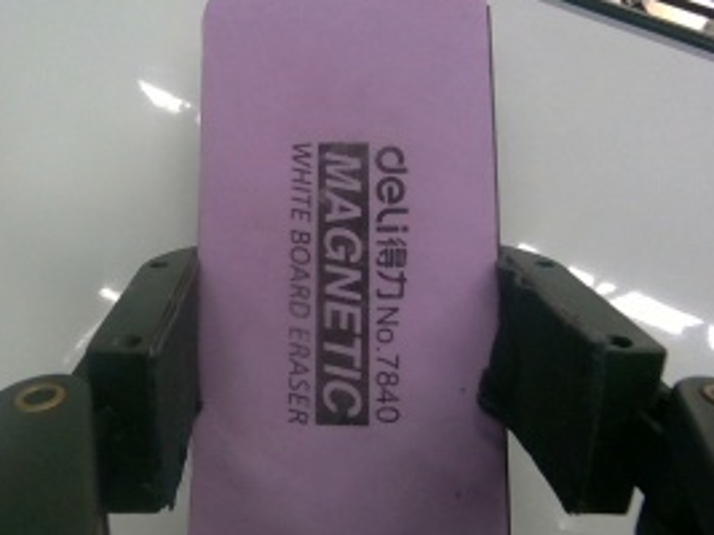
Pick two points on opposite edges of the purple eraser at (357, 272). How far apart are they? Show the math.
Real size ≈ 4.8 cm
Endpoints: (201, 272), (493, 272)
Apparent size = 493 − 201 = 292 px
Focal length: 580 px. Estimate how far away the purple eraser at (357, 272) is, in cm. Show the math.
Distance = focal length × real size / apparent size = 580 × 4.8 / 292 = 9.5 cm
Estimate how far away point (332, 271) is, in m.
0.096
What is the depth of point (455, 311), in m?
0.095
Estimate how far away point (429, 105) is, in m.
0.096
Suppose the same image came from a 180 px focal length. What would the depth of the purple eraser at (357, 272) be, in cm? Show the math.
Distance = focal length × real size / apparent size = 180 × 4.8 / 292 = 3.0 cm
